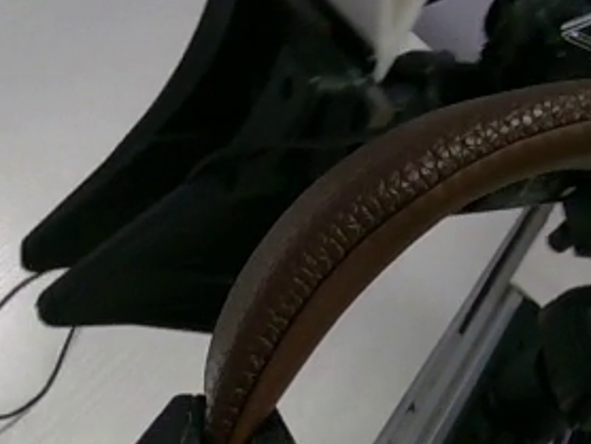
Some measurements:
The 3D distance between the point at (x=230, y=181) and the point at (x=302, y=171) comes to 2.2 cm.
The 3D distance between the point at (x=271, y=406) and the point at (x=298, y=96) comes to 13.5 cm.
The 3D distance between the point at (x=343, y=385) and the point at (x=54, y=232) comes to 33.6 cm.
The range from the camera to the point at (x=54, y=232) is 28.4 cm.
Relative to the camera, the point at (x=302, y=171) sits at a depth of 25.0 cm.
Of the point at (x=298, y=96) and the point at (x=271, y=406), the more remote from the camera is the point at (x=298, y=96).
Looking at the point at (x=343, y=385) and the point at (x=356, y=132), the one further back is the point at (x=343, y=385).
